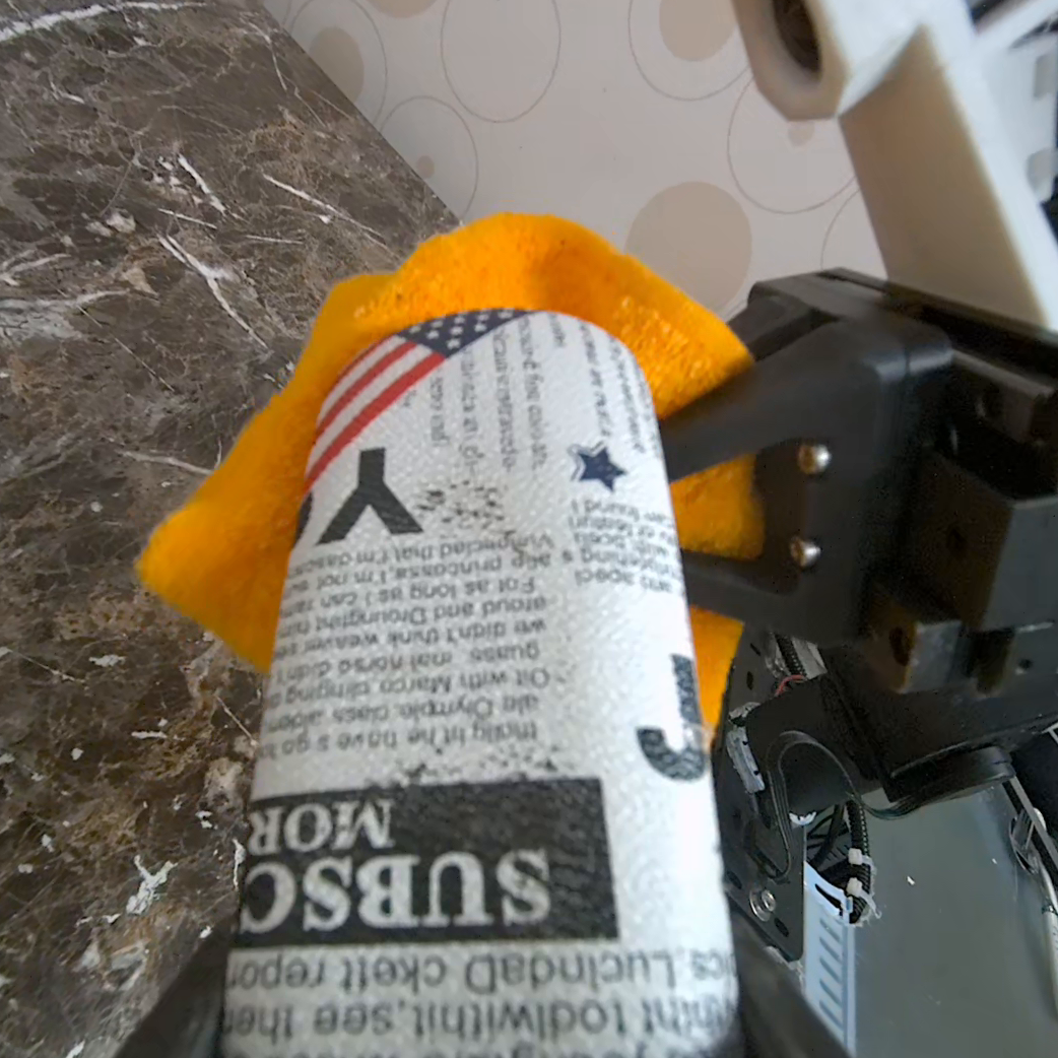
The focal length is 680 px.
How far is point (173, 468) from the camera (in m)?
0.275
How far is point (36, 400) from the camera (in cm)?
25.3
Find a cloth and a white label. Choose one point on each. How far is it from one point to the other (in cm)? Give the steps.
Cloth: pixel (214, 556), depth ≈ 13.1 cm
White label: pixel (485, 992), depth ≈ 6.9 cm
Difference in the image plane ≈ 6.6 cm
Depth difference = 13.1 − 6.9 = 6.2 cm
Distance = √(difference in the image plane² + depth difference²) = √(6.6² + 6.2²) = 9.1 cm
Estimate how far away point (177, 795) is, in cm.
21.4
